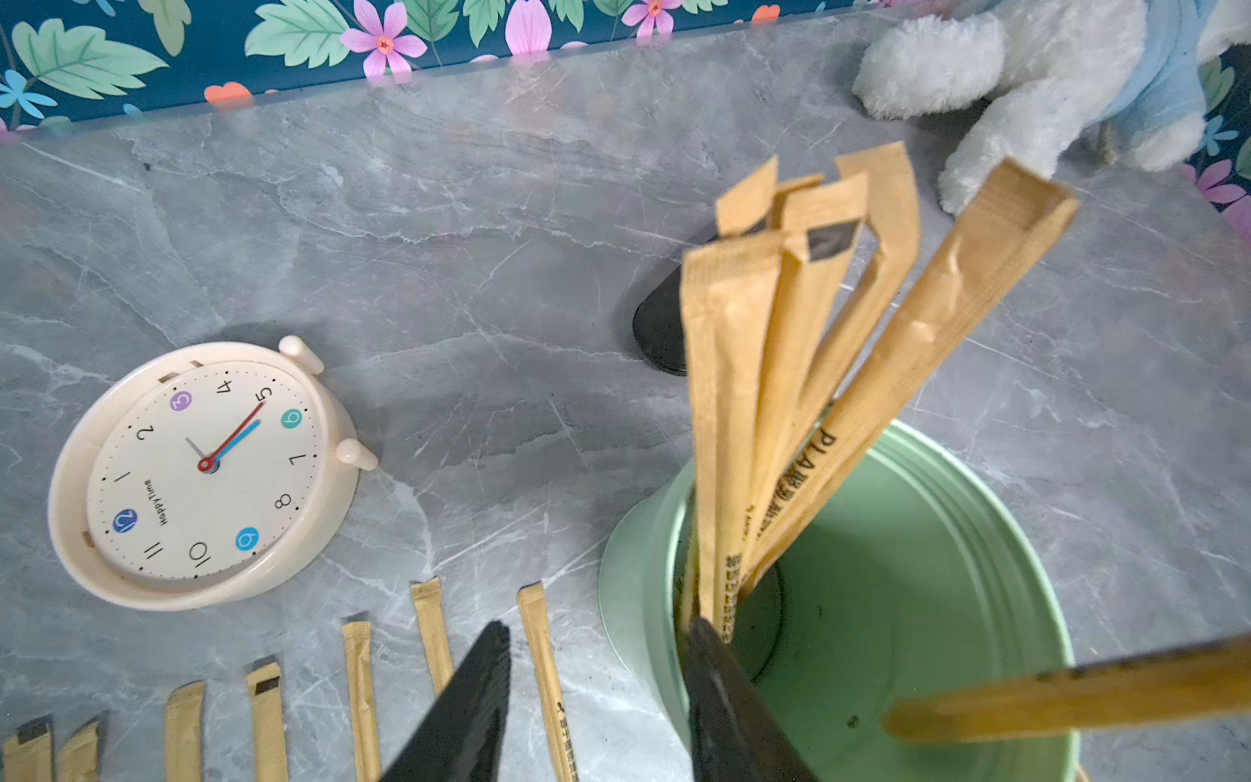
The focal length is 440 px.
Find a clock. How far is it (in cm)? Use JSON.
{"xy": [210, 463], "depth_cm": 22.3}
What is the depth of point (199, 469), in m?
0.22
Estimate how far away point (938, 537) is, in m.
0.13
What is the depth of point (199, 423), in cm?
22.9
